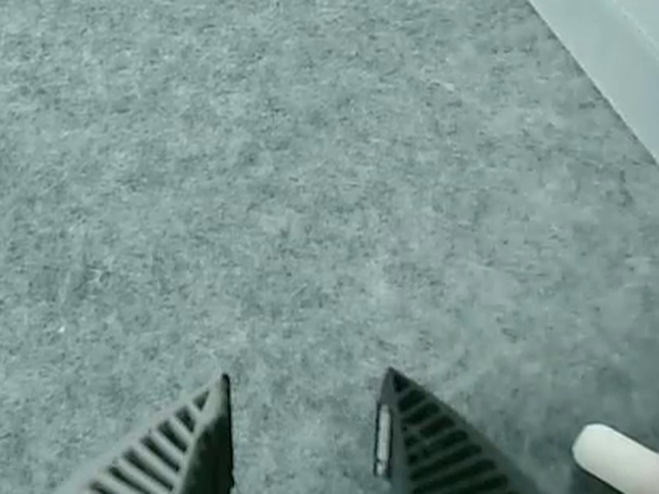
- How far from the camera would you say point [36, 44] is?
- around 24.9 cm
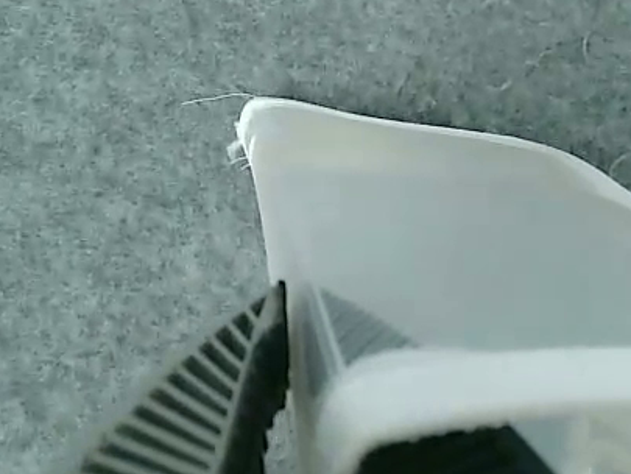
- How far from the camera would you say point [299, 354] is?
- around 12.4 cm
